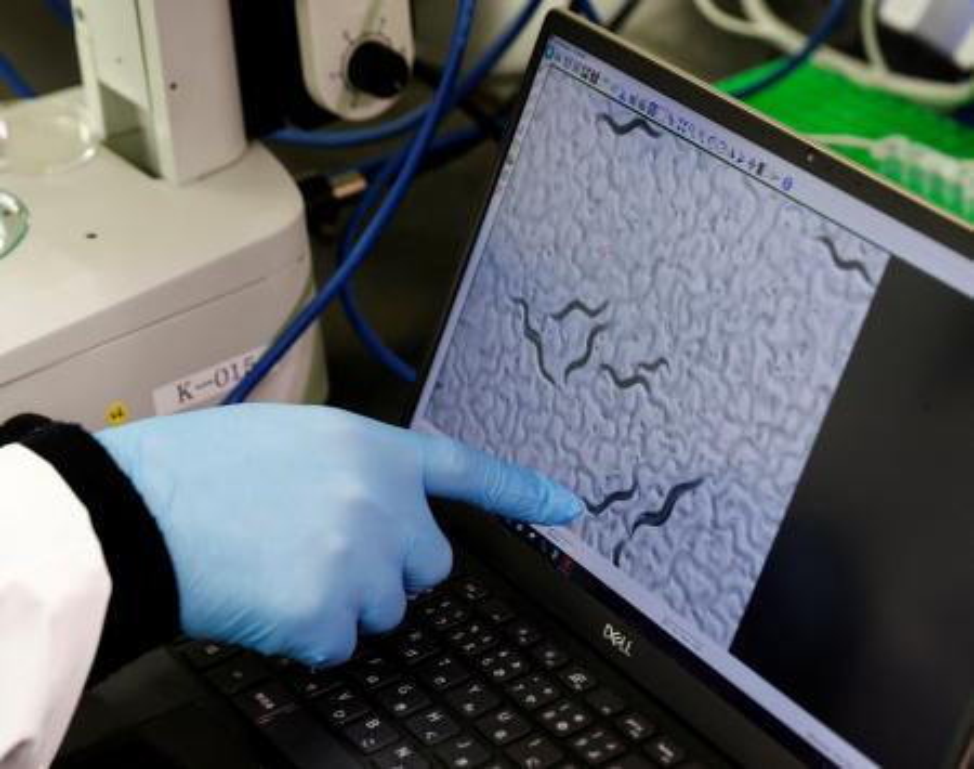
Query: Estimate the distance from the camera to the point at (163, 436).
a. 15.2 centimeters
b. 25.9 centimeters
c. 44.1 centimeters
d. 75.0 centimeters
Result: d. 75.0 centimeters
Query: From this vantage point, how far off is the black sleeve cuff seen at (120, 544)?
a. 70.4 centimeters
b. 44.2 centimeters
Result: a. 70.4 centimeters
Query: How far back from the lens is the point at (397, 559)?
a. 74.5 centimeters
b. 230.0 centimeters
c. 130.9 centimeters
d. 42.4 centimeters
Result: a. 74.5 centimeters
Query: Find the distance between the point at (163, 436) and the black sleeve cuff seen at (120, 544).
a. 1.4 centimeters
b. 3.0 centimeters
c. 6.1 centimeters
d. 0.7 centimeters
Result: c. 6.1 centimeters
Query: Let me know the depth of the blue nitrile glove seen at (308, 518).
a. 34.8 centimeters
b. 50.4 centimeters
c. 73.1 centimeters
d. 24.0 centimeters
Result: c. 73.1 centimeters
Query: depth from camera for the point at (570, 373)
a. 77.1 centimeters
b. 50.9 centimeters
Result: a. 77.1 centimeters
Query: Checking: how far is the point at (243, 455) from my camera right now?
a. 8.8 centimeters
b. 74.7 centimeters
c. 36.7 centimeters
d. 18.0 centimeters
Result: b. 74.7 centimeters
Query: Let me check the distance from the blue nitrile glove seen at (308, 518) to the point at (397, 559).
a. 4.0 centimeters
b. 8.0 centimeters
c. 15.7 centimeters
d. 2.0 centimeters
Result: a. 4.0 centimeters
